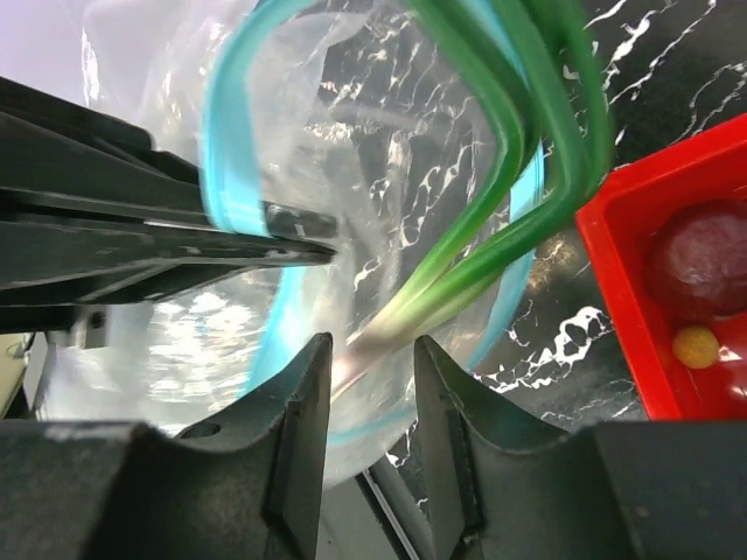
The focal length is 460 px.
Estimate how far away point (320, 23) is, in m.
0.452
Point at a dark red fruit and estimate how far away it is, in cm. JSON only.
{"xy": [696, 261], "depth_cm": 22.0}
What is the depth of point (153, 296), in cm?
15.4
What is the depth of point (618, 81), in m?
0.304
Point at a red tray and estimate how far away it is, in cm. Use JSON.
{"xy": [704, 168], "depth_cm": 21.1}
